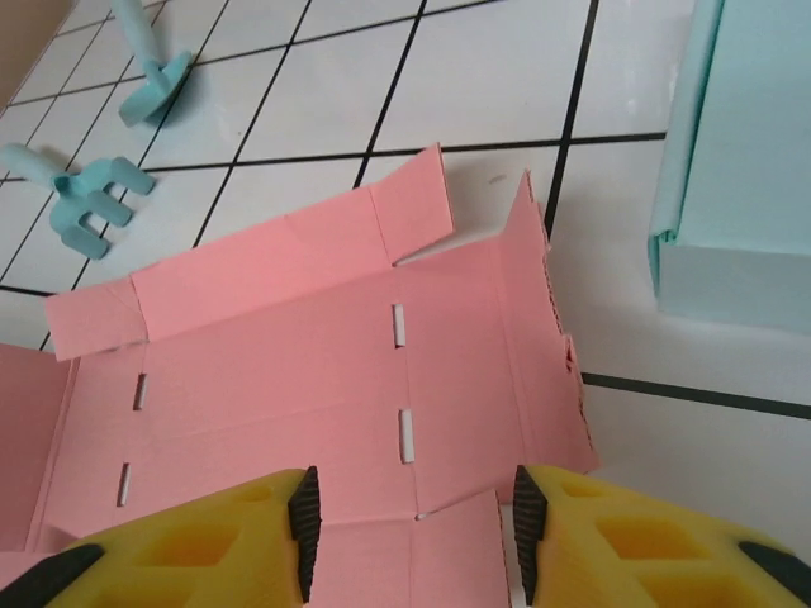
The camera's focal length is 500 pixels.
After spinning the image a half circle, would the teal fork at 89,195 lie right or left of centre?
right
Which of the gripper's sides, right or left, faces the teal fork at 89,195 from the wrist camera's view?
left
